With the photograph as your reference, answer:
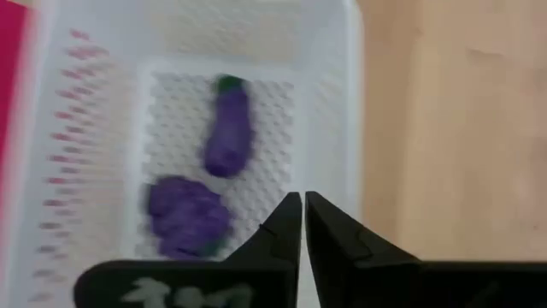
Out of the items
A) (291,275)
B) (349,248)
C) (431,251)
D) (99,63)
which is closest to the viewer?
(291,275)

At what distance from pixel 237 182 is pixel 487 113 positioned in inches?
8.10

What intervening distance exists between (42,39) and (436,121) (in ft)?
0.835

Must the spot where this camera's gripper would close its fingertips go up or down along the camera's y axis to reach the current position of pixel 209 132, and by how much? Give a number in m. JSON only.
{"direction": "up", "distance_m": 0.034}

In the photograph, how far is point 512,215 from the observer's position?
21.6 centimetres

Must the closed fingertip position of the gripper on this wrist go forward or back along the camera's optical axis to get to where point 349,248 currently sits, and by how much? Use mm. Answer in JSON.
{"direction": "back", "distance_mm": 46}

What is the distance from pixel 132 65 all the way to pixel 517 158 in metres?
0.303

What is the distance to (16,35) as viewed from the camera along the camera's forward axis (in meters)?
0.183

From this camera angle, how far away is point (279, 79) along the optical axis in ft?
0.675

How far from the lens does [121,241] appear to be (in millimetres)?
194

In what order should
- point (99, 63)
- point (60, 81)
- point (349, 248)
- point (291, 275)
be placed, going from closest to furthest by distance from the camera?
point (291, 275) → point (349, 248) → point (60, 81) → point (99, 63)

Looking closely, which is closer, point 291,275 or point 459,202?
point 291,275

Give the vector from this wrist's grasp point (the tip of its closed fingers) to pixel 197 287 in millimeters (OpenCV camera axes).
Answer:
(-21, -1, -73)

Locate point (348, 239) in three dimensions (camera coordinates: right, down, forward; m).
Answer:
(0.018, 0.021, 0.068)

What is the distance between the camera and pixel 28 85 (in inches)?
5.15

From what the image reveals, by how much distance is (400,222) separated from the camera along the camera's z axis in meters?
0.208

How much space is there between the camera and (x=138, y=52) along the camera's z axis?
0.638ft

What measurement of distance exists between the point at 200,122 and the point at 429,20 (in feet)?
0.656

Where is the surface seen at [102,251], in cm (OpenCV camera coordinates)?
(-11.6, 6.5, 18.5)

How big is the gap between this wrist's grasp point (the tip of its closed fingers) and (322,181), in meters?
0.097

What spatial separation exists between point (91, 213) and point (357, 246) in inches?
7.15

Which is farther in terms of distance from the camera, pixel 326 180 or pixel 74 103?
pixel 326 180

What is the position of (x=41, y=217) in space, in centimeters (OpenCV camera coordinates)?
(-12.4, 3.3, 14.6)

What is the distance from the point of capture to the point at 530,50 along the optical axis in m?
0.230

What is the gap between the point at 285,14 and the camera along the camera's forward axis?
15.0cm

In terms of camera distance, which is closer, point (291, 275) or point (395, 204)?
point (291, 275)

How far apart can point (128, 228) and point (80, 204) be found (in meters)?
0.036
